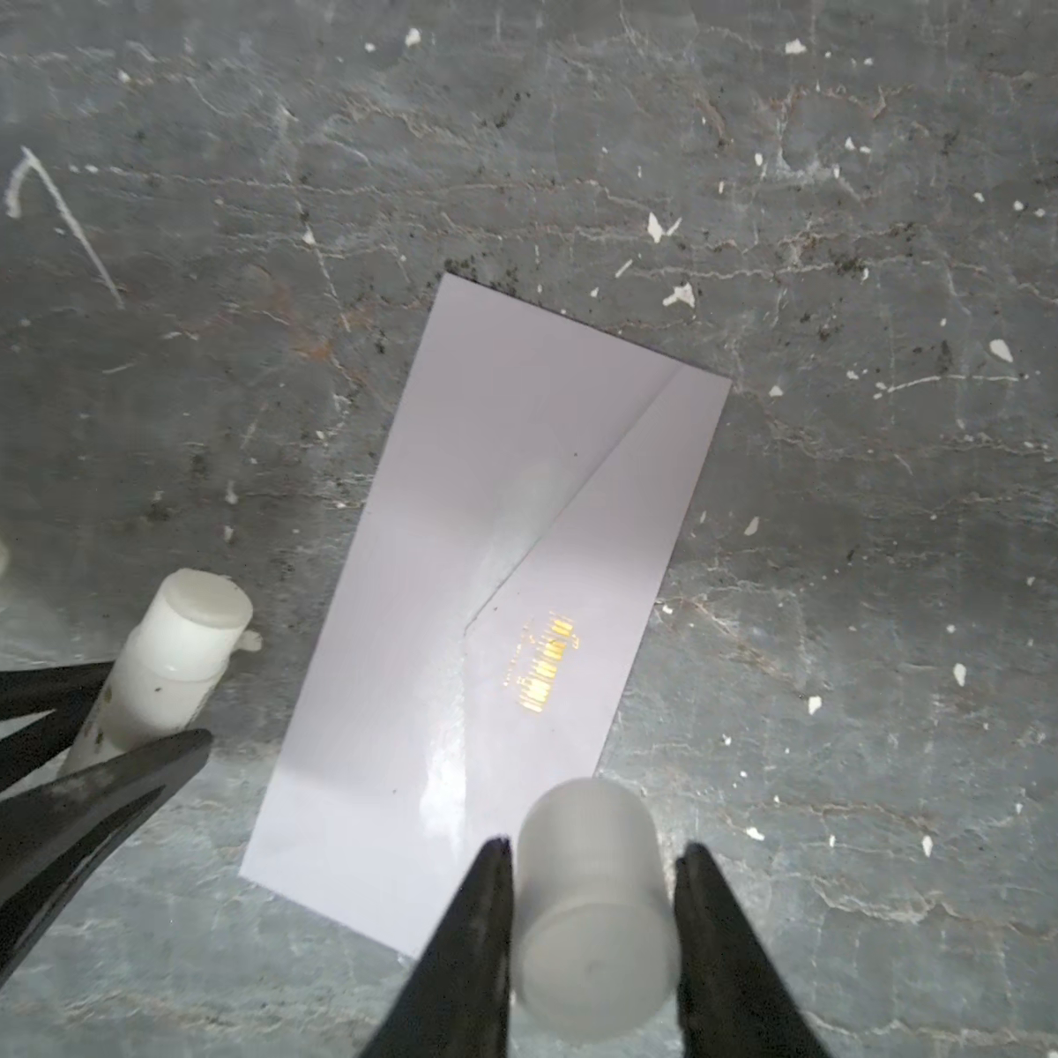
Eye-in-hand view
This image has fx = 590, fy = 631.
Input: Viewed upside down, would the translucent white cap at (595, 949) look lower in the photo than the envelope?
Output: no
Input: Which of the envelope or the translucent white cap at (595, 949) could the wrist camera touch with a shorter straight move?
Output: the translucent white cap
